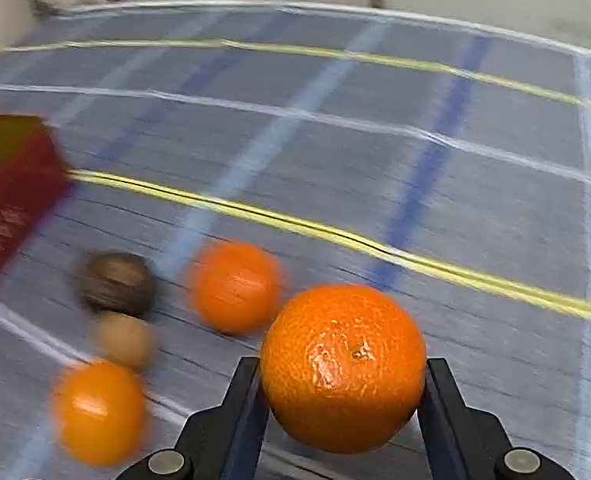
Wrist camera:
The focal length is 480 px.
1. Next, the distance between pixel (428, 103) and pixel (12, 280). I need it in inches. Number only.
11.6
2. Tell me how much more distant pixel (428, 103) is than pixel (101, 326). I need it in inches. Number only.
5.6
3. Tell me which of pixel (171, 222) and pixel (433, 291) sits nearer to the lens.
pixel (433, 291)
4. Measure pixel (433, 291) to pixel (124, 200), straight line. I need it in inches. Number only.
7.3
5. Report the depth value at pixel (124, 200). I need it in inches. Number only.
10.8
